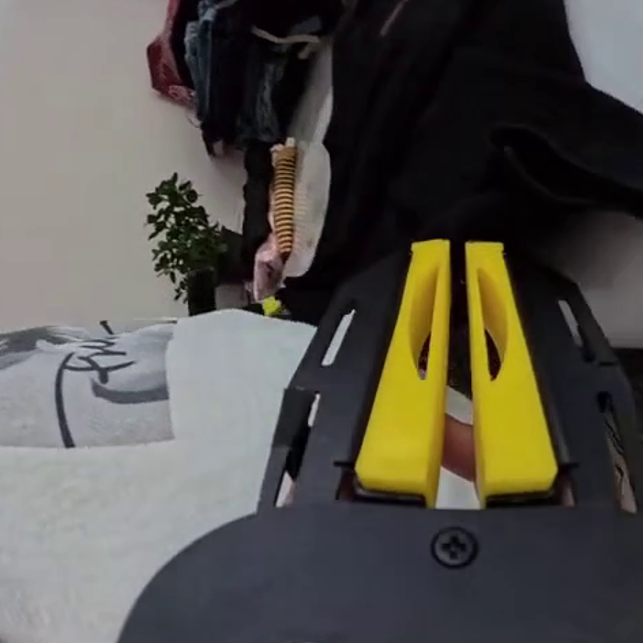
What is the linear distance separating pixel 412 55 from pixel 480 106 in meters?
0.18

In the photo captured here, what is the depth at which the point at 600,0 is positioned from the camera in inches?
6.57

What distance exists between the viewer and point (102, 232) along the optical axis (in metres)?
2.01

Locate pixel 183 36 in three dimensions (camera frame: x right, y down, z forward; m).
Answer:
(-0.552, -0.926, 1.074)

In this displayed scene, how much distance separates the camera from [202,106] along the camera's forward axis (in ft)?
4.10

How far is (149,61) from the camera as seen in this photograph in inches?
76.04

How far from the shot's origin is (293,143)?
119.7 cm

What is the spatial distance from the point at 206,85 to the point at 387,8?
0.85 m

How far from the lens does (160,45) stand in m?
1.82

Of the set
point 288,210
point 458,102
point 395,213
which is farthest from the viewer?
point 288,210

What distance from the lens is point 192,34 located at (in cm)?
103.6

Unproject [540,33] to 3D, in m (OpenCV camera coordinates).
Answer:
(0.170, -0.241, 0.220)

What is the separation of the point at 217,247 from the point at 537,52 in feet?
4.83

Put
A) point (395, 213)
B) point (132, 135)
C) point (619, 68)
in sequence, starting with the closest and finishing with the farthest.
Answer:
point (619, 68) < point (395, 213) < point (132, 135)

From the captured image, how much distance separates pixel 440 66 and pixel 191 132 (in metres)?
2.14

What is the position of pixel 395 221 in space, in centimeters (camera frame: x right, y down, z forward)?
(9.6, -13.2, 48.8)

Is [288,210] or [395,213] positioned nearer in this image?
[395,213]

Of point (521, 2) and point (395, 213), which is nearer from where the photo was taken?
point (521, 2)

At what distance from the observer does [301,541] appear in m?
0.06

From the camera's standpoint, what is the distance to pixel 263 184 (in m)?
1.20

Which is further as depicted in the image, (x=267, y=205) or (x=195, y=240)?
(x=195, y=240)

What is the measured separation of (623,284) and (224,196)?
2.24 m

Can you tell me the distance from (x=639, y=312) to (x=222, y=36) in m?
1.32
